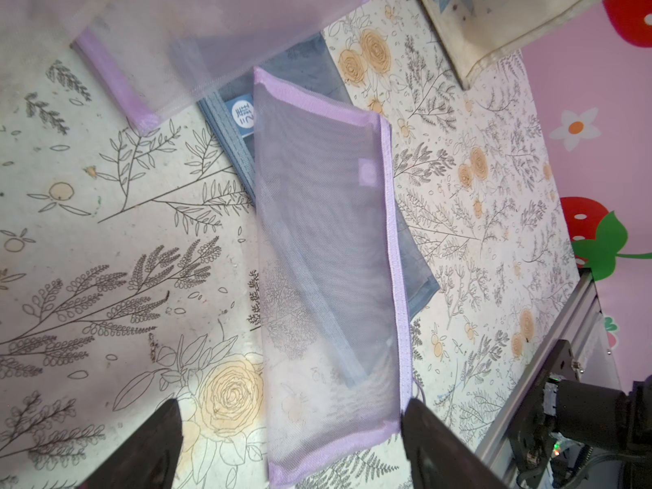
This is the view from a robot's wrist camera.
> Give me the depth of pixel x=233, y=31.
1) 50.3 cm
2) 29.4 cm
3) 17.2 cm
3)
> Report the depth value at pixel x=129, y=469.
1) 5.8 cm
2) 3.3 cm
1)
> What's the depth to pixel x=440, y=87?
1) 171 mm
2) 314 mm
2)
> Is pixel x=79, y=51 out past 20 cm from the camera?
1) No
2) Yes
1)
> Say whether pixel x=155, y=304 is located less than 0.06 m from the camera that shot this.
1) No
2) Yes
1)
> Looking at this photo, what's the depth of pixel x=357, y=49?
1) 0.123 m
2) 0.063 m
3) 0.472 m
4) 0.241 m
4)
